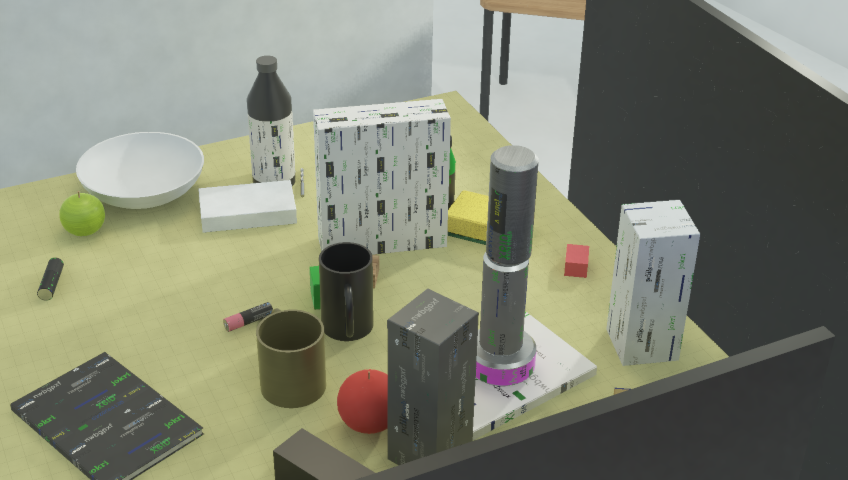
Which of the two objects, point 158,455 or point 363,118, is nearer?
point 158,455

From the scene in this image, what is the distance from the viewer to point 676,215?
1.521 metres

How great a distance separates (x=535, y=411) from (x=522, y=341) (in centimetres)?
8.5

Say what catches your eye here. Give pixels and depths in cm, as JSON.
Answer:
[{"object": "book", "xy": [106, 420], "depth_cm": 148.3}, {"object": "bottle", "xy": [270, 125], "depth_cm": 184.3}]

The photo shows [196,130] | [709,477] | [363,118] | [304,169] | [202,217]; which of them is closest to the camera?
[709,477]

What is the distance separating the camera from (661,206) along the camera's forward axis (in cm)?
153.6

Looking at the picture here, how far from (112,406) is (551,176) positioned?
2.289 m

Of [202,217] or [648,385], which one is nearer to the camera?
[648,385]

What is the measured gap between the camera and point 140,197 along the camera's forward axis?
180.6 cm

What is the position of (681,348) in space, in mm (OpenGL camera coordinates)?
(330, -139, -1622)

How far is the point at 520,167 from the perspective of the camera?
1.377 meters

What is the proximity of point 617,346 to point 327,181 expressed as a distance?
0.441m

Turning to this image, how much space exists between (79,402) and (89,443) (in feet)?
0.242

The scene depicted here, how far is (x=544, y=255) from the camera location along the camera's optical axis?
70.31 inches

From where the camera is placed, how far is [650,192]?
85.59 inches

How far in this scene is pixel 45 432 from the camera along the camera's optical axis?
146.6 centimetres

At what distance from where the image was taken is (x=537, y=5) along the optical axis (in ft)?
11.478

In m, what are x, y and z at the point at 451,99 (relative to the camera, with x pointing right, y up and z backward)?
(0.047, 0.239, -2.156)
